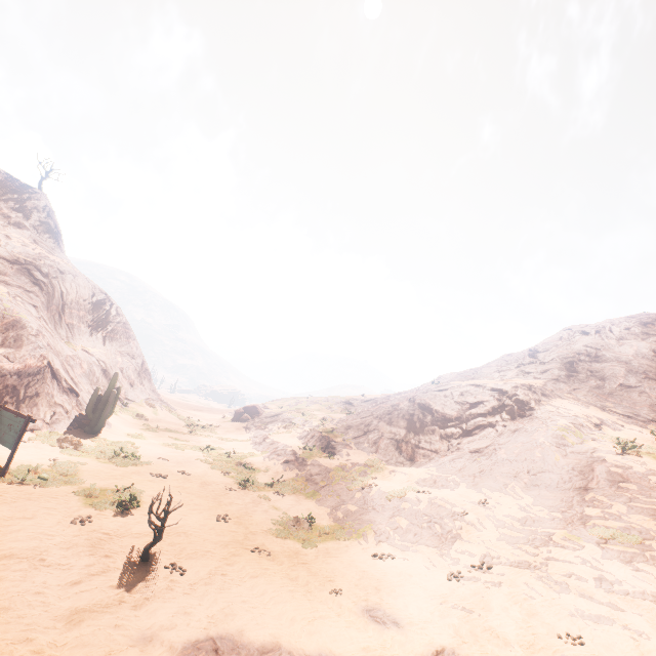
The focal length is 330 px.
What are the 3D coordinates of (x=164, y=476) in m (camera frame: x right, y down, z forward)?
(-8.18, 7.41, 16.41)

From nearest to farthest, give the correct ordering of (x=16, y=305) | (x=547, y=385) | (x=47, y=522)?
(x=47, y=522)
(x=16, y=305)
(x=547, y=385)

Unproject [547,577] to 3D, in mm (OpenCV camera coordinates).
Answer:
(6164, 6997, 9195)

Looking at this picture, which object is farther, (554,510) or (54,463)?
(54,463)

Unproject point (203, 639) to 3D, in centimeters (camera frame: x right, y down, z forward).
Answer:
(-255, 637, 671)

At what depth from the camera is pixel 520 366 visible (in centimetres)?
3528

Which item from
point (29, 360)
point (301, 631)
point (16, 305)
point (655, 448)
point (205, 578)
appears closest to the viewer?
point (301, 631)

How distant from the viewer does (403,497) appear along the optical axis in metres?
15.6

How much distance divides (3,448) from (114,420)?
468 inches

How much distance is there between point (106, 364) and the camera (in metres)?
33.3

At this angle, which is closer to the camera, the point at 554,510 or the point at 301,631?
the point at 301,631

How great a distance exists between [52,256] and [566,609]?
44578 millimetres

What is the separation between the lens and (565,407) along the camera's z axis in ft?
73.1

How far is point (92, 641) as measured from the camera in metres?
6.17

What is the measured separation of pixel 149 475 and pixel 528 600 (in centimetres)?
1605

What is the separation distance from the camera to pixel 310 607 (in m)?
8.30

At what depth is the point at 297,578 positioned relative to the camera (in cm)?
978

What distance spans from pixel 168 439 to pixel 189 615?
20915 mm

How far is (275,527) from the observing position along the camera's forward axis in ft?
44.8

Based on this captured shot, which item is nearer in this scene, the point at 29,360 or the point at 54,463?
the point at 54,463

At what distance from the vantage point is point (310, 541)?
12938mm

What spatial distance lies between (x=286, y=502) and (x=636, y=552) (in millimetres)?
13726

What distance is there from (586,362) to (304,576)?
3262cm
